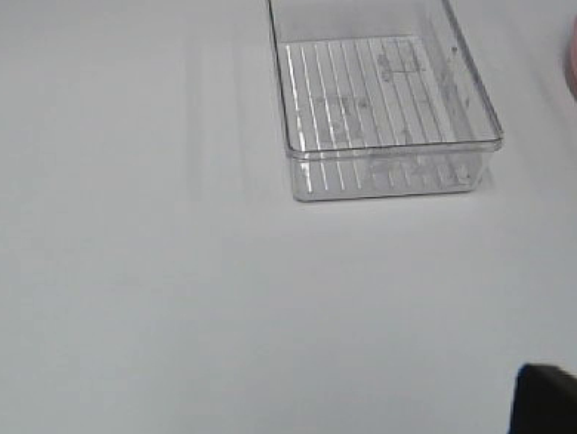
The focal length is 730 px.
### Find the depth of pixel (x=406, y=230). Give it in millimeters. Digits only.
468

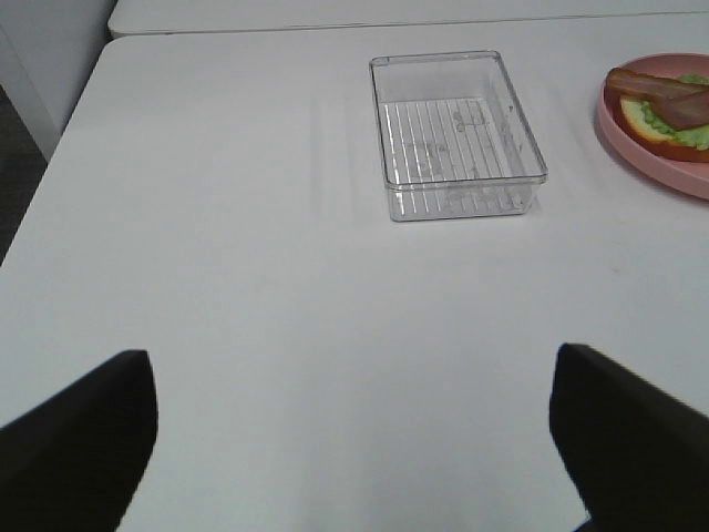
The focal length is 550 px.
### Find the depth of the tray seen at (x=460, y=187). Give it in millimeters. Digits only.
454

